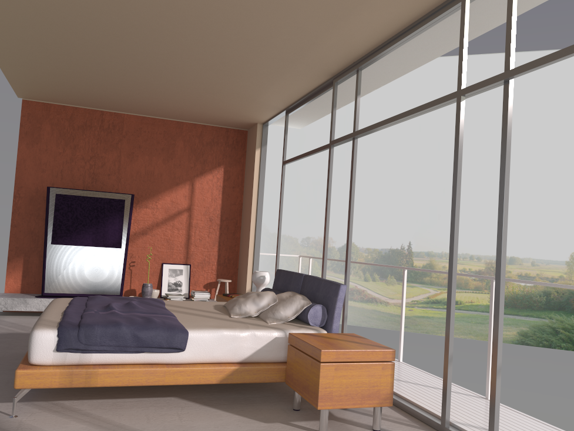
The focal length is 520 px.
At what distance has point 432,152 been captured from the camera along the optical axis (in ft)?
78.6

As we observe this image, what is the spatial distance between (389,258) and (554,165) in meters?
8.02

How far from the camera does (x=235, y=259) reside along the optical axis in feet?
28.7

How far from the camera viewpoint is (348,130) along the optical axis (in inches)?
999

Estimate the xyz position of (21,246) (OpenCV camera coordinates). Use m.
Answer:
(-3.93, 0.46, 7.67)

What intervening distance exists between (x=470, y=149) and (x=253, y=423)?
22003 millimetres

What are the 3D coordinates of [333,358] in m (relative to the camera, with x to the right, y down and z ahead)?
(0.31, 0.94, 3.44)

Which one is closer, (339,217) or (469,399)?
(469,399)

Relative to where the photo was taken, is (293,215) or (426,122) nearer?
(426,122)

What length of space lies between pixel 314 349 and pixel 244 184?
5.60 m

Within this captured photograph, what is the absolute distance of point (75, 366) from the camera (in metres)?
3.58

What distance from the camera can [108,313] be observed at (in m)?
4.12

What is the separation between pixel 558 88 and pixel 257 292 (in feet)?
72.2

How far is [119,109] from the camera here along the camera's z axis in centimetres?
801

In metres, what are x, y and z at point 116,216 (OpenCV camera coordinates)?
(-2.54, 0.01, 7.74)

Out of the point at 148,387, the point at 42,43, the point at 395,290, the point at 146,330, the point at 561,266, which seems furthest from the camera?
the point at 395,290

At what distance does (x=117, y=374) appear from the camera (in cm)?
360

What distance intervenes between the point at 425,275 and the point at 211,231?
16980mm

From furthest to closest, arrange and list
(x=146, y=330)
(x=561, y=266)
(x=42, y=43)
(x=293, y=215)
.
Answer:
(x=293, y=215)
(x=561, y=266)
(x=42, y=43)
(x=146, y=330)

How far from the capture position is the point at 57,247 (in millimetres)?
7428

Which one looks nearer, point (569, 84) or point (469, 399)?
point (469, 399)

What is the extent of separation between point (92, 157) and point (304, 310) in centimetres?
506

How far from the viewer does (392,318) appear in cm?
2400
